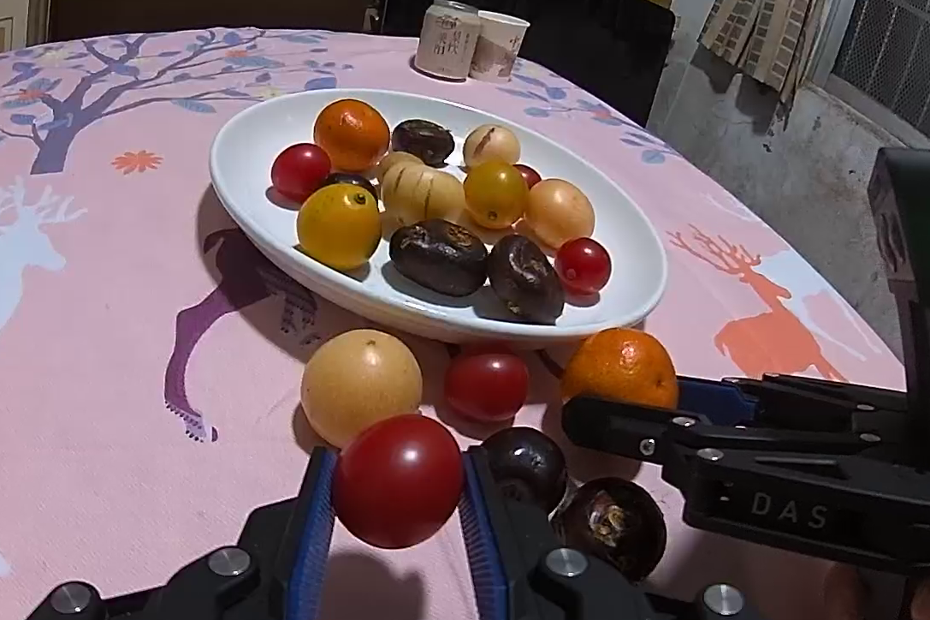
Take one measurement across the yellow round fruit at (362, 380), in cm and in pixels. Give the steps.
Physical size ≈ 4.0 cm
Endpoints: (303, 410), (413, 355)
Size in the image = √((413 - 303)² + (410 - 355)²) = 123 px
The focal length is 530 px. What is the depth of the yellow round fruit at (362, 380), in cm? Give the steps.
Depth = focal length × physical size / size in the image = 530 × 4.0 / 123 = 17.2 cm
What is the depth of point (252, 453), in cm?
17.0
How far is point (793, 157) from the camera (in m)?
1.171
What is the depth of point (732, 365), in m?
0.261
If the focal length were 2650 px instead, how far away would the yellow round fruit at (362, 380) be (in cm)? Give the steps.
Depth = focal length × physical size / size in the image = 2650 × 4.0 / 123 = 86.2 cm
